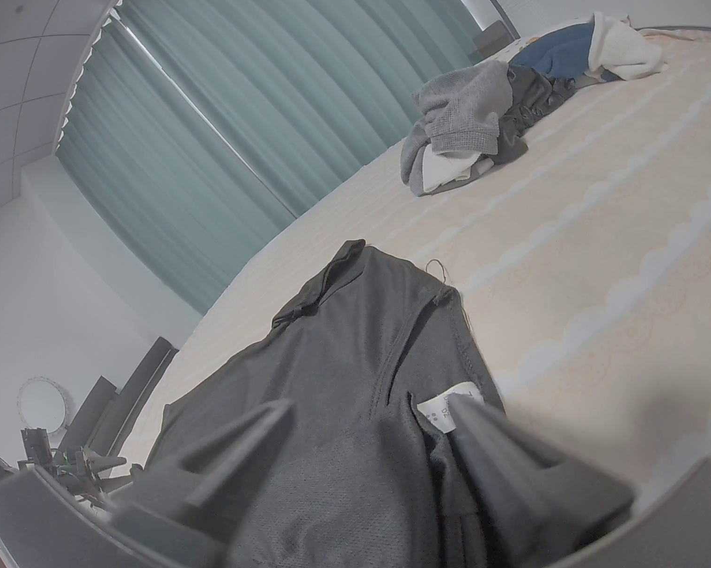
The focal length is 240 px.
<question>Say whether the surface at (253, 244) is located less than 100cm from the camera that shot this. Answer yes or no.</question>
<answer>No.</answer>
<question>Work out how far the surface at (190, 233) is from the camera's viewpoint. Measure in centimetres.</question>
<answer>193cm.</answer>
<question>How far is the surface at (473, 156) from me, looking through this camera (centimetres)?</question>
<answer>24cm.</answer>
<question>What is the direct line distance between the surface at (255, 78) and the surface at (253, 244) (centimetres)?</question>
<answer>126cm.</answer>
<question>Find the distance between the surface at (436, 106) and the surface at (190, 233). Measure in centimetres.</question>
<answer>231cm.</answer>
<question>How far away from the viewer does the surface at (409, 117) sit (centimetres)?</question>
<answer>130cm.</answer>
